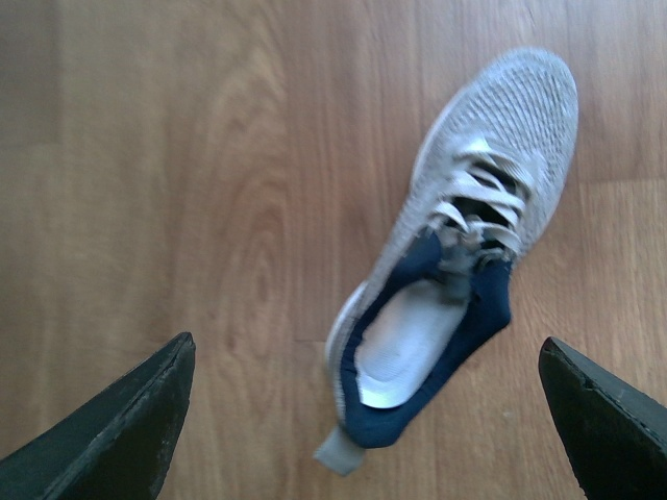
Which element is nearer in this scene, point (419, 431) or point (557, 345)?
point (557, 345)

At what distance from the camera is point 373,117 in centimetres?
32.1

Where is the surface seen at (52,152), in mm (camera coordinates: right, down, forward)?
(-251, -92, 367)

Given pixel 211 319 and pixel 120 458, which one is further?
pixel 211 319

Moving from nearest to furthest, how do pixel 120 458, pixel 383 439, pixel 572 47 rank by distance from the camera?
1. pixel 120 458
2. pixel 383 439
3. pixel 572 47

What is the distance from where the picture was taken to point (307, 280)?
0.326 m

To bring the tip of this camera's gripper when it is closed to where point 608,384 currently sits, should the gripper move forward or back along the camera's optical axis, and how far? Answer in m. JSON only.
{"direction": "back", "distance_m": 0.021}

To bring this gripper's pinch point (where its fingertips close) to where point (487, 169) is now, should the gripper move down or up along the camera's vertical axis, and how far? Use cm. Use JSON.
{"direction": "up", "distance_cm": 7.3}

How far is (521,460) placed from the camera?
302 millimetres

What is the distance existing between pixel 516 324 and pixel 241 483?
0.249m

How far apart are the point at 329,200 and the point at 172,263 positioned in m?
0.142

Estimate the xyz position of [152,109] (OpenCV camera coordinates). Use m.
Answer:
(-0.154, -0.123, 0.350)

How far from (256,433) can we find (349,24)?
0.332 metres

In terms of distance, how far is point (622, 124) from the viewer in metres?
0.293

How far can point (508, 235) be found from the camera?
22.3 cm

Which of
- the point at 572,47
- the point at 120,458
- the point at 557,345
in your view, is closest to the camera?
the point at 120,458

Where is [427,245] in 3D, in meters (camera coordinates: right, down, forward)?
(0.051, -0.005, 0.224)

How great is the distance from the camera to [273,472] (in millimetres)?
329

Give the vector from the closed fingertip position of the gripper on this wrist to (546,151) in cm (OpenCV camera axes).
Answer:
(12.3, -8.6, 15.3)

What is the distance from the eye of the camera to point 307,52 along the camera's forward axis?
1.072 feet

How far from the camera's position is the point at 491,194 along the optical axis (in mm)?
228

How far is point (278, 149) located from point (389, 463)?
26.0 cm

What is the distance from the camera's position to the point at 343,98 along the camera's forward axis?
1.062 feet

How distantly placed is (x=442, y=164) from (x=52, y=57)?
1.176 feet

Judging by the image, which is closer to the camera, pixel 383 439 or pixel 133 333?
pixel 383 439

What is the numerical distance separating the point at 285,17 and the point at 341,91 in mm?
77

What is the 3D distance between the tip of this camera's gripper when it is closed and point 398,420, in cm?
16.0
